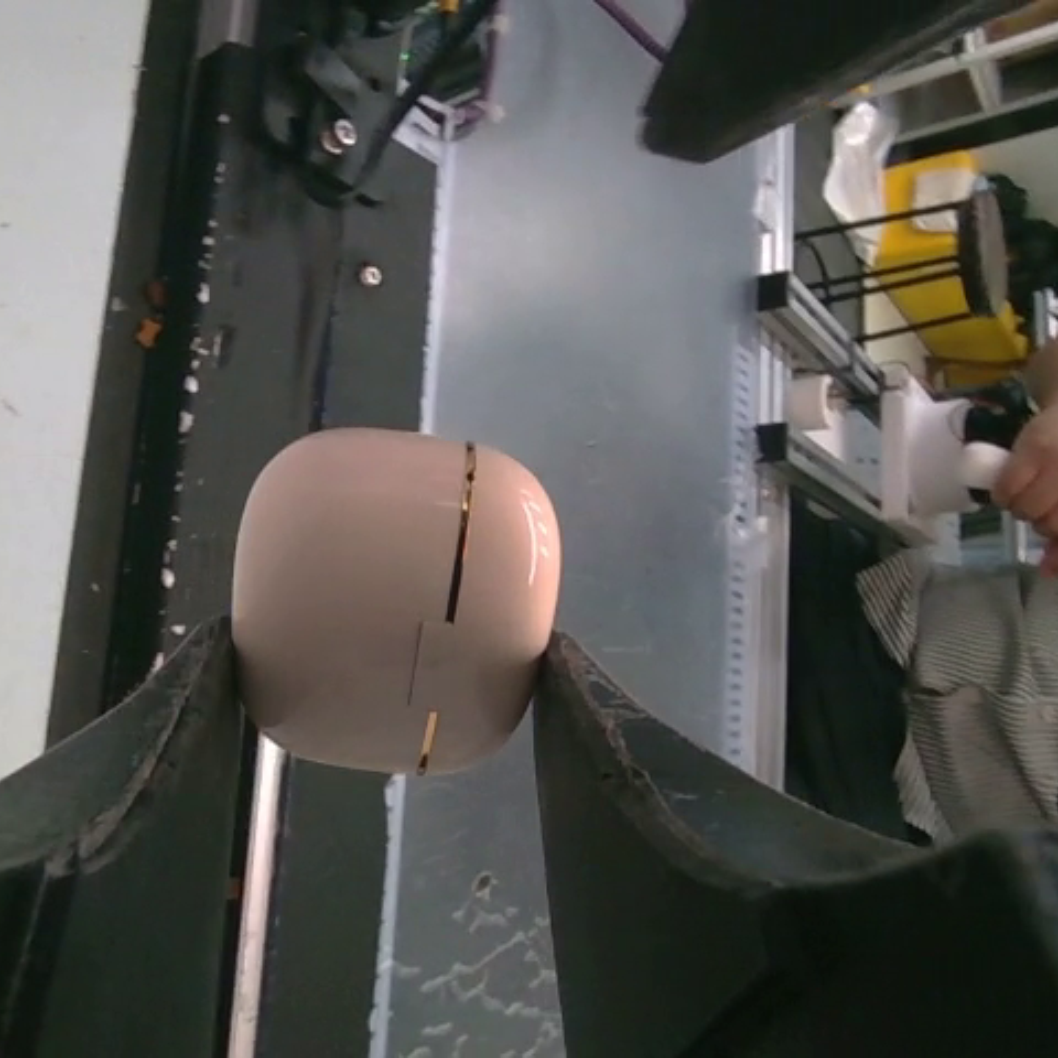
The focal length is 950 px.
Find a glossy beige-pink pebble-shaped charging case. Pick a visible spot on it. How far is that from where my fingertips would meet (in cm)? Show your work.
Where the fingertips would meet: at (396, 644), depth: about 14.9 cm
Glossy beige-pink pebble-shaped charging case: at (395, 589), depth: about 12.0 cm
Forward = object depth - fingertip depth = 12.0 - 14.9 = -2.9 cm
Right of the fingertips: about 0.0 cm
Down from the fingertips: about -1.0 cm
Total distance = sqrt(forward^2 + right^2 + down^2) = sqrt((-2.9)^2 + 0.0^2 + (-1.0)^2) = 3.1 cm
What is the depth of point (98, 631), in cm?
30.4
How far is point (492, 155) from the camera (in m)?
0.469
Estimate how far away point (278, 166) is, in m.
0.358
